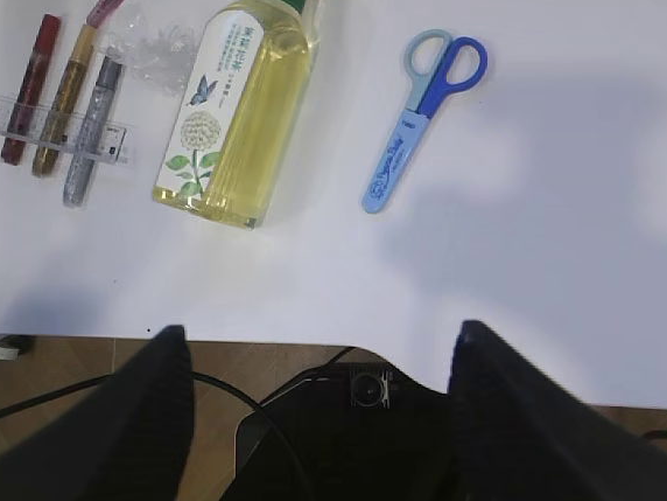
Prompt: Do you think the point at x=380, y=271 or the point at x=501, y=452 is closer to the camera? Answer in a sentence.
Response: The point at x=501, y=452 is closer to the camera.

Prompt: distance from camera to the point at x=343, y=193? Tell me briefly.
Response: Depth: 375 millimetres.

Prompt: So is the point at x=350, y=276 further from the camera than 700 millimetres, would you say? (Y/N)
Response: N.

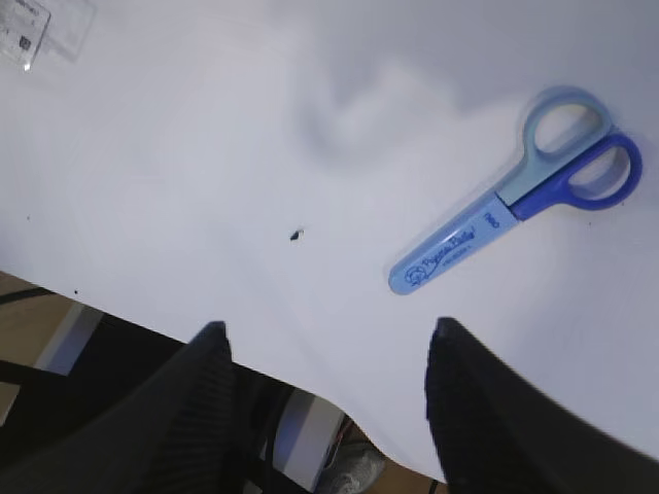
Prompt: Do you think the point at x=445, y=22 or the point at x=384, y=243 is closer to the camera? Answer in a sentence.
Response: The point at x=445, y=22 is closer to the camera.

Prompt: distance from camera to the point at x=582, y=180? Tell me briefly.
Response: Depth: 222 millimetres.

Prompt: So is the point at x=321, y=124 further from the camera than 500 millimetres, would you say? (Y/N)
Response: N.

